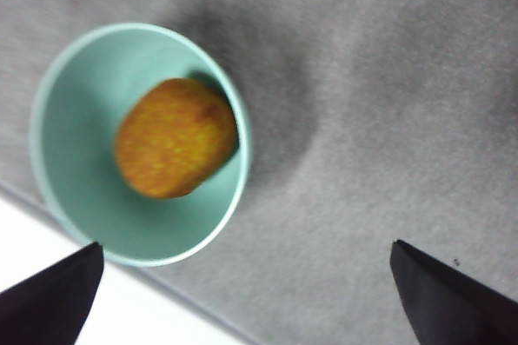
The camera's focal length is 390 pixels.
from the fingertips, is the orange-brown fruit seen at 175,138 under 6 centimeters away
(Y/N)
N
